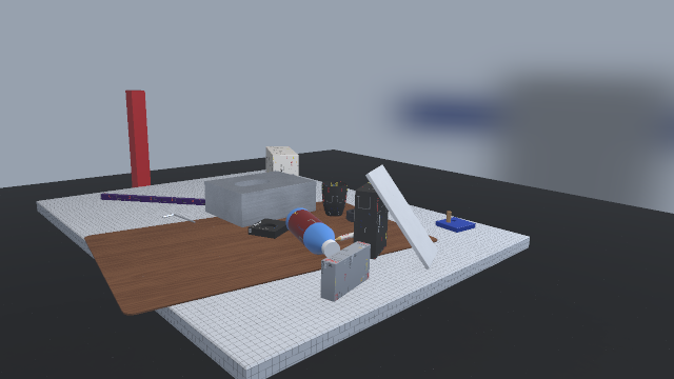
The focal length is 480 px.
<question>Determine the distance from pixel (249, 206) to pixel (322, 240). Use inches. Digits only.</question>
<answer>9.9</answer>
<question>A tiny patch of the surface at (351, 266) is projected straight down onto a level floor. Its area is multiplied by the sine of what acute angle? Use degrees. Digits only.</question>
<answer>0</answer>
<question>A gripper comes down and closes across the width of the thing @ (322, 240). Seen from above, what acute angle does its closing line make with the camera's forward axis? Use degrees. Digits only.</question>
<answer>67</answer>
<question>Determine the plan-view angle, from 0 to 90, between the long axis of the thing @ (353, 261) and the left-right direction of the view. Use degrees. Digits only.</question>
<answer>57</answer>
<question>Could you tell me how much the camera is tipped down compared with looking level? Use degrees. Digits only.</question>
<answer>13</answer>
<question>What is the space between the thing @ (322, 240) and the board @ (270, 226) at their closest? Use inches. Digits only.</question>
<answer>0.4</answer>
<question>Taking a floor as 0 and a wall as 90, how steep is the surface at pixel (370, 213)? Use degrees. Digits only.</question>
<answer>90</answer>
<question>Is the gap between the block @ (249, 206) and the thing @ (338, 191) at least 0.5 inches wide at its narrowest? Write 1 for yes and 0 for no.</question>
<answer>1</answer>
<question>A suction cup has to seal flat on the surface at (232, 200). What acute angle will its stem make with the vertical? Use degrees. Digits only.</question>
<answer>90</answer>
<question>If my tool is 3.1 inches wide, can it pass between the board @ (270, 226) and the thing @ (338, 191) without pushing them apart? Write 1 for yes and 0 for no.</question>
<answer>1</answer>
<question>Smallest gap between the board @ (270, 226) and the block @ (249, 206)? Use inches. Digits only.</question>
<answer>0.6</answer>
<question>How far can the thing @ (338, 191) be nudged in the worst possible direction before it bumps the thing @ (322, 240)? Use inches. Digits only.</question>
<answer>4.7</answer>
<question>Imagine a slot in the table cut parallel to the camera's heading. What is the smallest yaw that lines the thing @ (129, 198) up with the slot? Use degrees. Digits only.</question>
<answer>85</answer>
